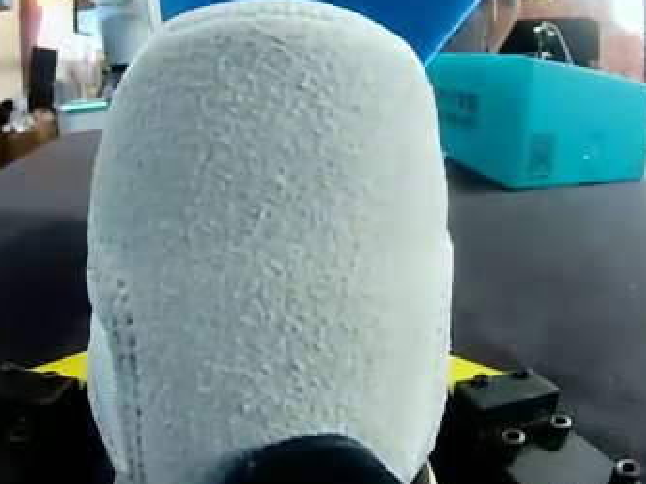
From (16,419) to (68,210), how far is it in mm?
323

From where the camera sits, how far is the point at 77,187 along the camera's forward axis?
387 millimetres

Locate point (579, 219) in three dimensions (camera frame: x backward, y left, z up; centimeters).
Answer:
(-32.7, -24.4, 1.4)

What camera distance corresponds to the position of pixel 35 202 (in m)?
0.336

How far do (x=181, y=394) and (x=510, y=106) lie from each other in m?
0.427

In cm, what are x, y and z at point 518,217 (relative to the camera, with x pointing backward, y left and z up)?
(-33.3, -17.5, 1.8)

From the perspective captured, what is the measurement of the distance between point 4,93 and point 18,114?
2.237 metres

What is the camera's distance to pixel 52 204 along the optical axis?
334 millimetres

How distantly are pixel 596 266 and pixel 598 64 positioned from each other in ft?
20.138

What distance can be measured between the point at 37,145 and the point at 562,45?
20.565 ft

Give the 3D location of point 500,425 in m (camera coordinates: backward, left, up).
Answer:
(-0.073, -0.038, -0.039)

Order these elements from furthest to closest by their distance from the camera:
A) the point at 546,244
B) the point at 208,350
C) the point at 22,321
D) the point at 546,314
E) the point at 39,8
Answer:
the point at 39,8
the point at 546,244
the point at 546,314
the point at 22,321
the point at 208,350

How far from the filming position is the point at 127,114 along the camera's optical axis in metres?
0.056

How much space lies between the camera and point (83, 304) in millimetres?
195

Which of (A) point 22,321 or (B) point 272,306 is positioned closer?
(B) point 272,306

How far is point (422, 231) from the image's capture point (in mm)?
64

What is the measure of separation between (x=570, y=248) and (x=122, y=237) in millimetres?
313

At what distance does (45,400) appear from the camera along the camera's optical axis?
6.3cm

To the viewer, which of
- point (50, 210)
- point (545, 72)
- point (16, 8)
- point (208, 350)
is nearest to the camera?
point (208, 350)

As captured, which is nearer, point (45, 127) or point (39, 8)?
point (45, 127)

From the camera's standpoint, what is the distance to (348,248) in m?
0.058

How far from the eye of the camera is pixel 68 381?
2.91 inches

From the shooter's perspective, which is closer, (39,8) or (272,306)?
(272,306)
